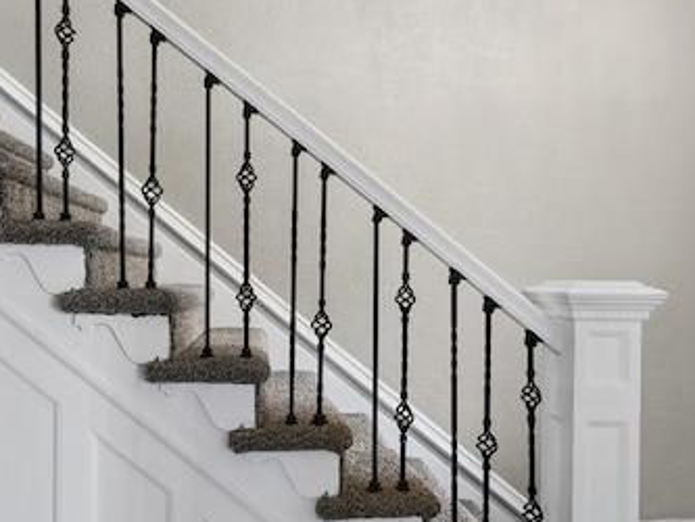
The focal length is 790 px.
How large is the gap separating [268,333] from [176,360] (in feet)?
3.33

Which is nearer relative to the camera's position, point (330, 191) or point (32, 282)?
point (32, 282)

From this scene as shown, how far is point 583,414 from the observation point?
2.15m

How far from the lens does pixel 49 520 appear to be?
211 centimetres

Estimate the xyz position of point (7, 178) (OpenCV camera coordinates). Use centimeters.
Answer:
(-95, -23, 213)

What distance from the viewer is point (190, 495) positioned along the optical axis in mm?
2155

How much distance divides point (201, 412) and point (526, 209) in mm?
1881

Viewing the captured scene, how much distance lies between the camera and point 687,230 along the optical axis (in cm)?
361

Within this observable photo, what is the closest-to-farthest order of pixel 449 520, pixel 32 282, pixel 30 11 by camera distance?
pixel 32 282, pixel 449 520, pixel 30 11

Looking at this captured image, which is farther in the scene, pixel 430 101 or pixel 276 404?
pixel 430 101

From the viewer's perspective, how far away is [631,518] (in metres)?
2.16

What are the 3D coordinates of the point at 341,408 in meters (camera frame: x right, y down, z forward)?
(-0.03, 0.58, 3.11)

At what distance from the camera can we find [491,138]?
3457 millimetres

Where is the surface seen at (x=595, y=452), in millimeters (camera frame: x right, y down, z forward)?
(656, 509, 2152)

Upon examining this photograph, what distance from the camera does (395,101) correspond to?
133 inches

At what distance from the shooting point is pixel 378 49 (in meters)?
3.36

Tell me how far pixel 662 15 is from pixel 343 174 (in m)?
2.11

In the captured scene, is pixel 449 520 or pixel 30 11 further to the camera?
pixel 30 11

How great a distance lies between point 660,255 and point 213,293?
1974 millimetres

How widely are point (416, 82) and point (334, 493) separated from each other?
189 centimetres

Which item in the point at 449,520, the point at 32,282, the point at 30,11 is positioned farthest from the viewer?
the point at 30,11

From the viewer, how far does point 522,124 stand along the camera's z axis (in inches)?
137

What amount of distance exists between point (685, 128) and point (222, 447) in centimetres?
257
